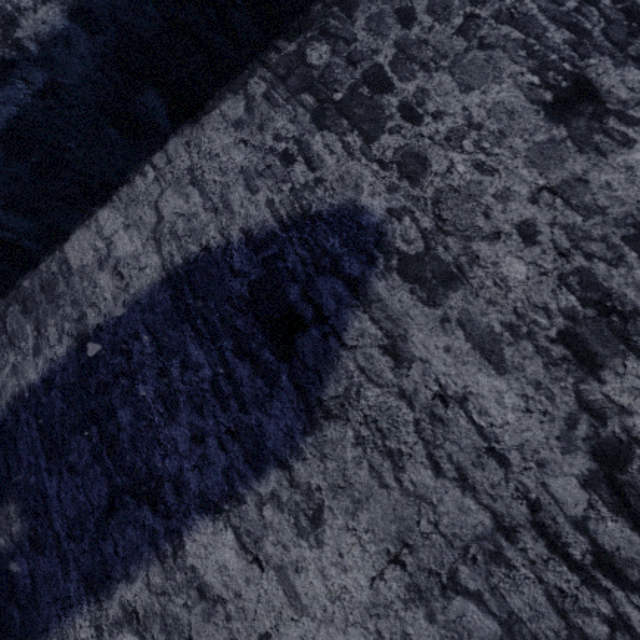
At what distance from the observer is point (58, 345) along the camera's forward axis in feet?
9.35

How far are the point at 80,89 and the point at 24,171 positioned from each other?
590mm

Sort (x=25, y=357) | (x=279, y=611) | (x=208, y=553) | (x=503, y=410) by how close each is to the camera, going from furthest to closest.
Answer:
(x=25, y=357) → (x=208, y=553) → (x=279, y=611) → (x=503, y=410)

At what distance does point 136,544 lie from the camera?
7.70ft

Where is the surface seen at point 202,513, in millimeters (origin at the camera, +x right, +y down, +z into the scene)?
(-569, 928, 2256)

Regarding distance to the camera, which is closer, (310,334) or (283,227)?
(310,334)

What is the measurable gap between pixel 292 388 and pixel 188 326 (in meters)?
0.72

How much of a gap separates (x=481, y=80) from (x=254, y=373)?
1.77 metres

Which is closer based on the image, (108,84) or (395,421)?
(395,421)

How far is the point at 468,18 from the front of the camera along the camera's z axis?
92.2 inches

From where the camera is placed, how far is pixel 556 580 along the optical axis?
1730 millimetres

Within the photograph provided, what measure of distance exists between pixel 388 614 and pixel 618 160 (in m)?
2.02

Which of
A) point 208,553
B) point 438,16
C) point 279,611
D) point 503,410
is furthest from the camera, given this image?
point 438,16

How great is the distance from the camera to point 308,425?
2168 mm

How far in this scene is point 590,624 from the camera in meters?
1.67

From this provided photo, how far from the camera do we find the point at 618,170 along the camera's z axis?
6.41 ft

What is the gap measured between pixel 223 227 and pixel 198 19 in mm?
1102

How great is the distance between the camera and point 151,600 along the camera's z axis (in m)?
2.25

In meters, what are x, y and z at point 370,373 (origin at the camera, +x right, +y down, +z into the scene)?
(0.22, 0.24, 2.12)

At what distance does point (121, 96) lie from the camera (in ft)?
8.33

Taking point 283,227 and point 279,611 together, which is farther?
point 283,227

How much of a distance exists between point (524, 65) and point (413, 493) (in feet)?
6.41

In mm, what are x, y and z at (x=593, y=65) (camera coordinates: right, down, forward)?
(1166, -1095, 2078)
